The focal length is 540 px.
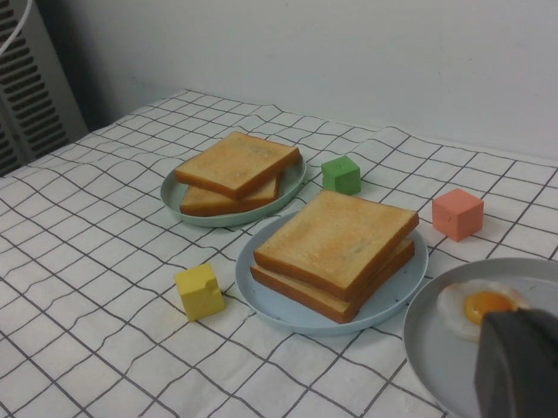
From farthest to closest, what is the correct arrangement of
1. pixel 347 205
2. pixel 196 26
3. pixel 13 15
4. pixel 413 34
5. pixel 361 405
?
1. pixel 13 15
2. pixel 196 26
3. pixel 413 34
4. pixel 347 205
5. pixel 361 405

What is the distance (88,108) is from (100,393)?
1031 mm

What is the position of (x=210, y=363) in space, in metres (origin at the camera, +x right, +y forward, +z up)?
(-0.058, 0.461, -0.131)

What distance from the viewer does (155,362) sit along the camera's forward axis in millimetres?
473

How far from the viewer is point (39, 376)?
19.11 inches

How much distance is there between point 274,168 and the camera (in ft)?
2.194

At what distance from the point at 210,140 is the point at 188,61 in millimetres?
231

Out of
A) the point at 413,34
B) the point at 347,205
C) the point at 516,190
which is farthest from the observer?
the point at 413,34

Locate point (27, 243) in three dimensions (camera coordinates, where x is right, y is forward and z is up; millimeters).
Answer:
(-305, 677, -42)

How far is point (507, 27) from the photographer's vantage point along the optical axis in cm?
58.9

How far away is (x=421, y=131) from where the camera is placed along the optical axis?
2.394ft

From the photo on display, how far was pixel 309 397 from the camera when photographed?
16.27 inches

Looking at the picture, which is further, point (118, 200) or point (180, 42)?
point (180, 42)

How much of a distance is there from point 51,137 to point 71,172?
15.78 inches

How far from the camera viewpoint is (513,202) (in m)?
0.575

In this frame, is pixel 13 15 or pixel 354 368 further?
pixel 13 15

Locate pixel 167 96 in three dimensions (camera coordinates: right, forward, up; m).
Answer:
(-0.221, 1.096, 0.224)

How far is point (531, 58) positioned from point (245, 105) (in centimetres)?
47.6

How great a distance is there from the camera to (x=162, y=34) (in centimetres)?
100.5

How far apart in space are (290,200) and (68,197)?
322 millimetres

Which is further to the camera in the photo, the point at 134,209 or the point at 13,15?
the point at 13,15

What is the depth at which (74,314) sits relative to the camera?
547 mm

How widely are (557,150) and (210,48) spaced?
0.578 meters
